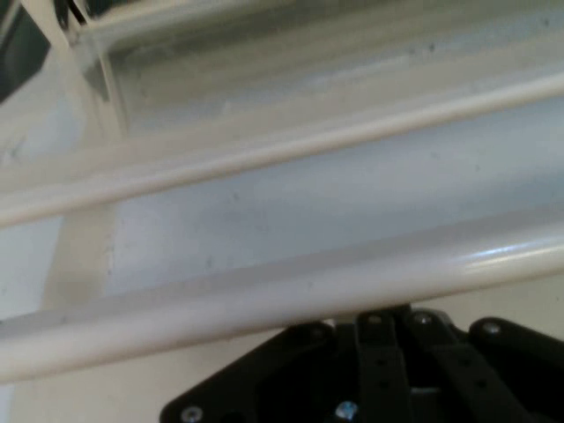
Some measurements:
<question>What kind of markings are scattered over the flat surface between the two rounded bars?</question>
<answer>Small dark specks</answer>
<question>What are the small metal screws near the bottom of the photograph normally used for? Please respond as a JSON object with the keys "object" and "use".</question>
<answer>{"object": "screws", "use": "fastening parts together"}</answer>
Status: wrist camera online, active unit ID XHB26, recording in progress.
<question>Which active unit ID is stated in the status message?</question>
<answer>The active unit ID is XHB26.</answer>
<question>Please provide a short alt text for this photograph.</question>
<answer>Two pale, rounded horizontal bars extend across a light surface above a black mechanical gripper.</answer>
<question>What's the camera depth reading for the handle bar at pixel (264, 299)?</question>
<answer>Close to 0.157 m.</answer>
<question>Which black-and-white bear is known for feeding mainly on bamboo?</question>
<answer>The giant panda</answer>
